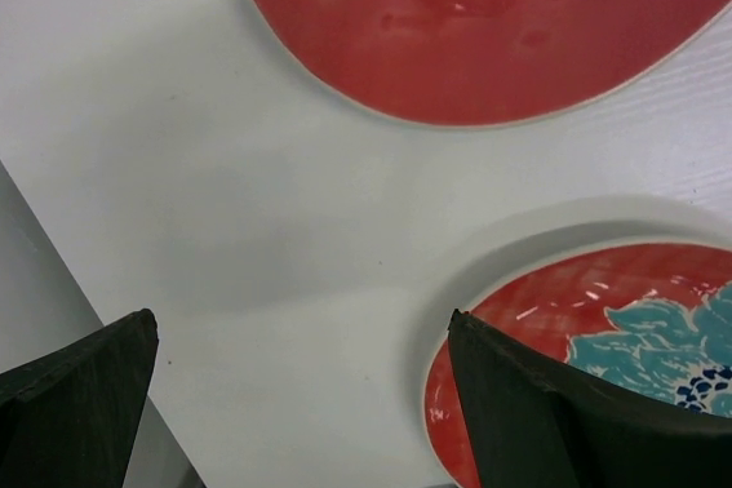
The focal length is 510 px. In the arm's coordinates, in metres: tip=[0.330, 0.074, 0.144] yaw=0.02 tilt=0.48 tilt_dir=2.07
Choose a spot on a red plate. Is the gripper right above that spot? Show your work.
Red plate: pixel (478, 36)
Where the gripper would land: (369, 187)
Gap right in the image ~ 0.046 m
Gap up in the image ~ 0.074 m
Image right, in the arm's axes = (cos(yaw), sin(yaw)) = (cos(0.02), sin(0.02)) = (1.000, 0.020)
Image up, in the arm's axes = (-sin(yaw), cos(yaw)) = (-0.020, 1.000)
Move = gap right * image right + gap up * image up = 0.046 * (1.000, 0.020) + 0.074 * (-0.020, 1.000) = (0.045, 0.075) m
Goal = tip + move = (0.330, 0.074) + (0.045, 0.075) = (0.375, 0.149) m
Length of the move = sqrt(0.045**2 + 0.075**2) = 0.087 m
Lined up (within 0.02 m)? 0.087 >= 0.02, so no
